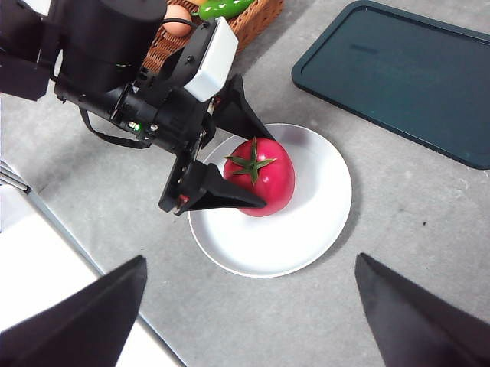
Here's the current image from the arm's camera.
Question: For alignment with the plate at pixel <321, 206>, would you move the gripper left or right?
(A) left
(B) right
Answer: (B) right

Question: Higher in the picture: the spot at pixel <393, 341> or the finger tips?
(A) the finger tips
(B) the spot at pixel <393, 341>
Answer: (A) the finger tips

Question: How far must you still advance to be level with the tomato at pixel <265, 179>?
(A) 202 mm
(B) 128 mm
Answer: (A) 202 mm

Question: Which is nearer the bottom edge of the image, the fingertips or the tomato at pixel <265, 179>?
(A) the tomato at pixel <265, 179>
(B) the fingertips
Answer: (B) the fingertips

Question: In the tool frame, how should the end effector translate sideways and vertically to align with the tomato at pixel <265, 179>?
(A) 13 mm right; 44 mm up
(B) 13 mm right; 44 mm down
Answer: (B) 13 mm right; 44 mm down

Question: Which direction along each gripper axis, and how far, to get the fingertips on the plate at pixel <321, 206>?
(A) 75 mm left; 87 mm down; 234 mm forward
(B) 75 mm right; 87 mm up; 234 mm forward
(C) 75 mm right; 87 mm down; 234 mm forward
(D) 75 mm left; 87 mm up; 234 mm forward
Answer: (C) 75 mm right; 87 mm down; 234 mm forward

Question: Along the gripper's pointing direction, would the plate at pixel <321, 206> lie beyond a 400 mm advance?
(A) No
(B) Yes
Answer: (A) No

